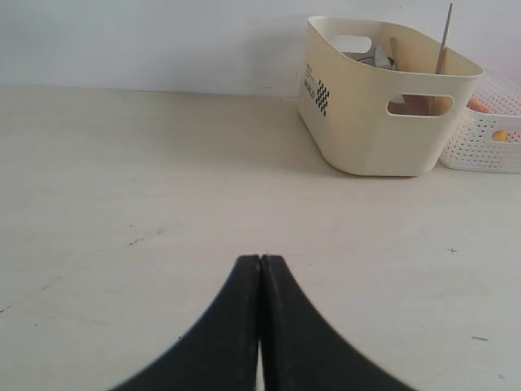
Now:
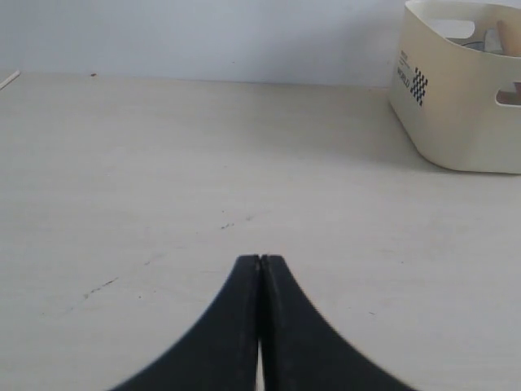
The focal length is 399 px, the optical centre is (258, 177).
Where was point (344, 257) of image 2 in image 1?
hidden
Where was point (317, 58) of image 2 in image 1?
[229, 68]
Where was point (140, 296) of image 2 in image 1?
[35, 325]
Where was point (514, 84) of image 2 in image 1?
[402, 96]
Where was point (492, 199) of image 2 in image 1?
[388, 201]
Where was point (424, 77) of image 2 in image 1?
[326, 89]
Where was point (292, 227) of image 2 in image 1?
[204, 238]
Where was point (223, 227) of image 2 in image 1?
[131, 243]
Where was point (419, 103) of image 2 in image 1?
[323, 113]
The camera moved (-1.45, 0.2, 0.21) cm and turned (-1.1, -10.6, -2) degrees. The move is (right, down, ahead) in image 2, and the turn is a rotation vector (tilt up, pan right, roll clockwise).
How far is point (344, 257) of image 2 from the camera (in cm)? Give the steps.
Same point in image 1: hidden, so can't triangulate
Estimated depth ~ 35.5 cm
